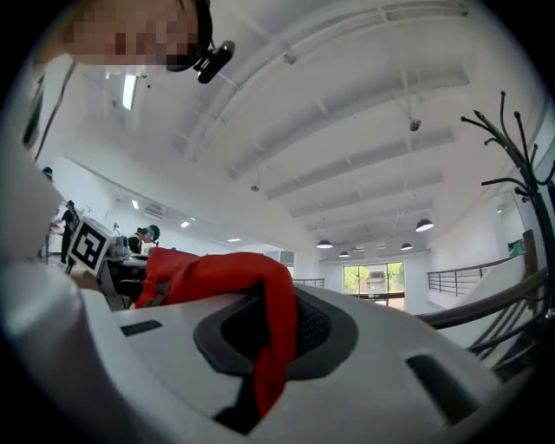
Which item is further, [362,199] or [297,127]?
[362,199]

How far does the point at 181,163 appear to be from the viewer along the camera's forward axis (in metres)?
3.545

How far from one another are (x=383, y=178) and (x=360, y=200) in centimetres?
145.7

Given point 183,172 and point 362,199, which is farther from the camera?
point 362,199

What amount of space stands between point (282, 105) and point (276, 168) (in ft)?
7.581

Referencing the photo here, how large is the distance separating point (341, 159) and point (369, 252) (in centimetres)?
693.7

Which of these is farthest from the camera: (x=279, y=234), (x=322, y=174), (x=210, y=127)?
(x=279, y=234)

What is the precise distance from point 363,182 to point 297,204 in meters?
3.293

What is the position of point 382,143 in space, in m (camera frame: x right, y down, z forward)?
(3.242, -2.199, 2.942)

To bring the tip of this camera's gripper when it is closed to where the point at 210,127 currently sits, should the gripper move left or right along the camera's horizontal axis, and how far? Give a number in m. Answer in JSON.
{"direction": "left", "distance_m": 1.654}

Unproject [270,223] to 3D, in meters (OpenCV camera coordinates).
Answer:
(-0.203, 0.330, 6.300)

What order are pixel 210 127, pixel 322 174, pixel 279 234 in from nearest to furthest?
pixel 210 127 < pixel 322 174 < pixel 279 234

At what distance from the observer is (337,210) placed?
6.416m

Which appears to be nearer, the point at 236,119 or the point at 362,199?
the point at 236,119

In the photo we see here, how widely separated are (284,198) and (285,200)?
0.782 ft

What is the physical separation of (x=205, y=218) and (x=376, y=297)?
1281.8 centimetres

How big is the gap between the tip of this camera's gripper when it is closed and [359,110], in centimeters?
371.0

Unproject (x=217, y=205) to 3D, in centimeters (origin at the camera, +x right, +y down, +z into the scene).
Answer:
(-207.8, -41.0, 443.7)

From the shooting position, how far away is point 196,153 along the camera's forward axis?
137.16 inches

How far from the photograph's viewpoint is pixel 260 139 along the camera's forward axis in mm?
3490

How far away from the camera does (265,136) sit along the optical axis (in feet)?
11.136

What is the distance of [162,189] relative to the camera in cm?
314.8

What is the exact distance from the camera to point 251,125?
3.083 metres

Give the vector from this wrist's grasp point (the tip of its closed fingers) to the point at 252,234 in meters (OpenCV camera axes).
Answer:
(-0.958, 0.727, 5.424)

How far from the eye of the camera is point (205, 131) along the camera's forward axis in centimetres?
287.3

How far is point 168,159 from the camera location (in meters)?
3.256

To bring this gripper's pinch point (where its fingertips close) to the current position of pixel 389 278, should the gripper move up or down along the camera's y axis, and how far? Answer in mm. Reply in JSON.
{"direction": "down", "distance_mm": 4754}
